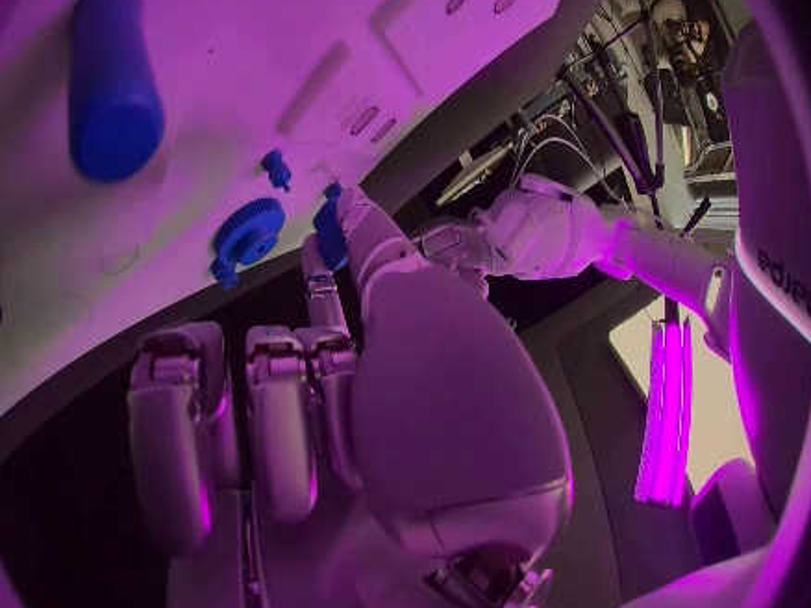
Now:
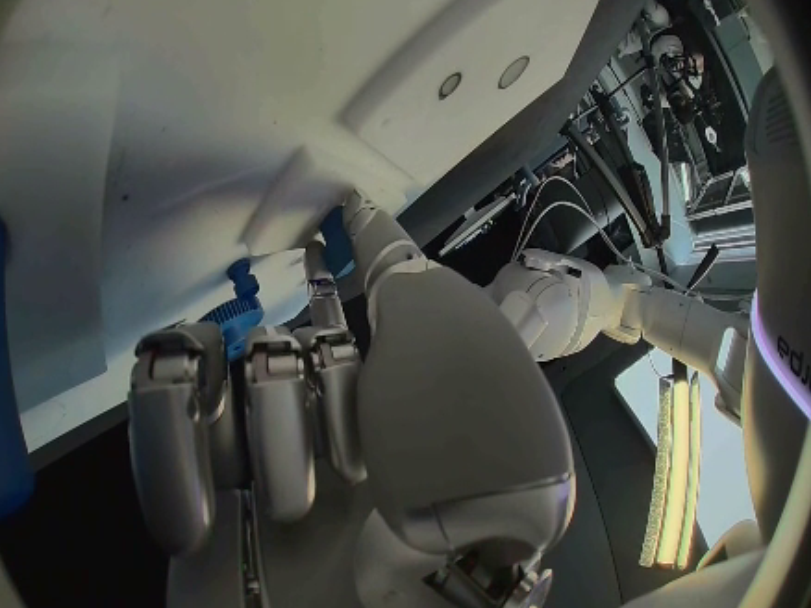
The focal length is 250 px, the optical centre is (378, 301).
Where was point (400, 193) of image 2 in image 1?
[409, 108]
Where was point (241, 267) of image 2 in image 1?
[275, 156]
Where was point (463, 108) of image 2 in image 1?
[465, 27]
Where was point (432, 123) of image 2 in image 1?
[440, 36]
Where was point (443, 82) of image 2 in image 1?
[449, 0]
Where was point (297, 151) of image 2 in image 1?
[336, 44]
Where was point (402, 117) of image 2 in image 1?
[418, 26]
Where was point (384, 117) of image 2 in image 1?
[405, 23]
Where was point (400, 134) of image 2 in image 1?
[416, 41]
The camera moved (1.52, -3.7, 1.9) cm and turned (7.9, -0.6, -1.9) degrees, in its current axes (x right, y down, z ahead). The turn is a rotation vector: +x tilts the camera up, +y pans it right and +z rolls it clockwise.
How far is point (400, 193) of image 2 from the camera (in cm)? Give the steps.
Match in image 1: (409, 108)
Lens distortion: too large to triangulate
Depth ~ 17.8 cm
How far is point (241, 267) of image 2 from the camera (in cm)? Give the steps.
Match in image 1: (275, 156)
Lens distortion: too large to triangulate
Depth ~ 12.2 cm
